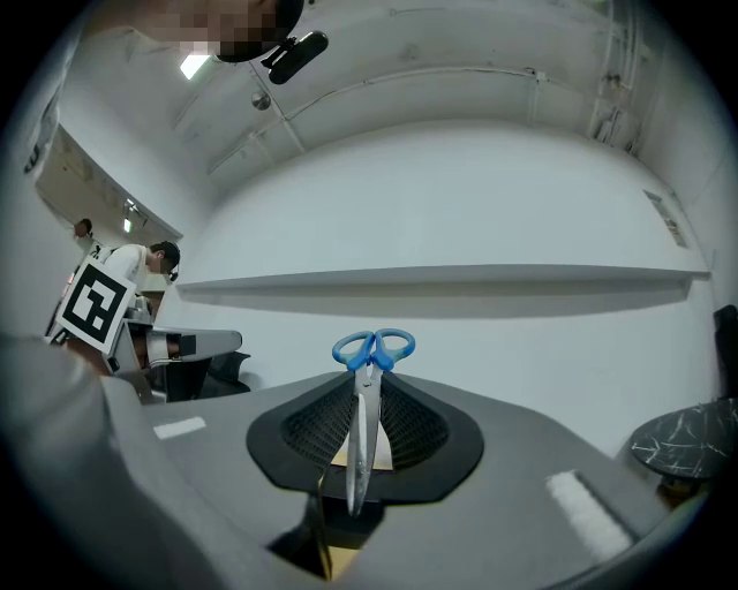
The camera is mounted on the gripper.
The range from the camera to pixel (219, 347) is 15 centimeters.
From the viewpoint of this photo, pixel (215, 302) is 121 centimeters away.
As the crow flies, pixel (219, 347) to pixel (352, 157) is 150 centimeters.
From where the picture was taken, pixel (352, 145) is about 129 centimeters away.
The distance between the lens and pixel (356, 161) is 111 centimeters.
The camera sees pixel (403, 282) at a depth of 77 centimeters.
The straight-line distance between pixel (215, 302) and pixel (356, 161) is 163 centimeters.
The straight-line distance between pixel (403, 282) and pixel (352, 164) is 99 centimeters.
